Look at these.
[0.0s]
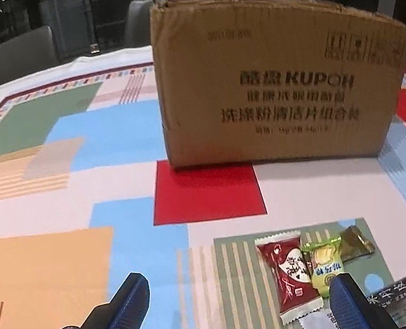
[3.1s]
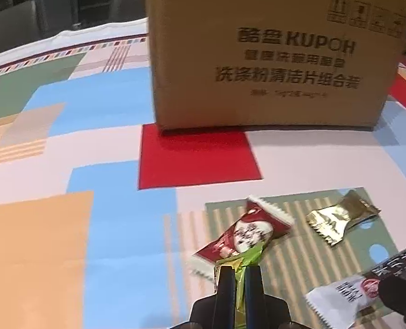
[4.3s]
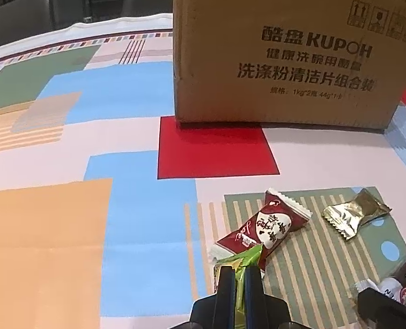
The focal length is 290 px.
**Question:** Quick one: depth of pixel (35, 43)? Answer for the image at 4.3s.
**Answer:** Pixel (35, 43) has a depth from the camera of 0.543 m.

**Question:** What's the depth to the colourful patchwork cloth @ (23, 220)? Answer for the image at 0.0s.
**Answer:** The depth of the colourful patchwork cloth @ (23, 220) is 0.248 m.

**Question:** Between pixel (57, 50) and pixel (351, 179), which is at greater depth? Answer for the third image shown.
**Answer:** Between pixel (57, 50) and pixel (351, 179), the greater distance from the camera belongs to pixel (57, 50).

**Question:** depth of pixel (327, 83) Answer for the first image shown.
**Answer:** The depth of pixel (327, 83) is 0.223 m.

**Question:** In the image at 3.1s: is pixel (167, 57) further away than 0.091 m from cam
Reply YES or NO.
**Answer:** YES

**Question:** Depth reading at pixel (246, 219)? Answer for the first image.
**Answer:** The z-distance from the camera to pixel (246, 219) is 0.229 m.

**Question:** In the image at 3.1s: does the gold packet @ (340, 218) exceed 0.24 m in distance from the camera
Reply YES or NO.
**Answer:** NO

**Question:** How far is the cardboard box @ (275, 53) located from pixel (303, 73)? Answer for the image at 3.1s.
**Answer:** Going straight from the cardboard box @ (275, 53) to pixel (303, 73) covers 0.033 m.

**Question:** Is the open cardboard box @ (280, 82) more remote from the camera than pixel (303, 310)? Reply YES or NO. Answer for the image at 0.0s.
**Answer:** YES

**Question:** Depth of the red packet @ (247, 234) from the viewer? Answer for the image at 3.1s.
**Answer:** The z-distance from the camera to the red packet @ (247, 234) is 0.158 m.

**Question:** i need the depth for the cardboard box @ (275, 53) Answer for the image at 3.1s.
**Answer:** The cardboard box @ (275, 53) has a depth from the camera of 0.211 m.

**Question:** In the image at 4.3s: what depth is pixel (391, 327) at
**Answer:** Pixel (391, 327) appears at a camera distance of 0.097 m.

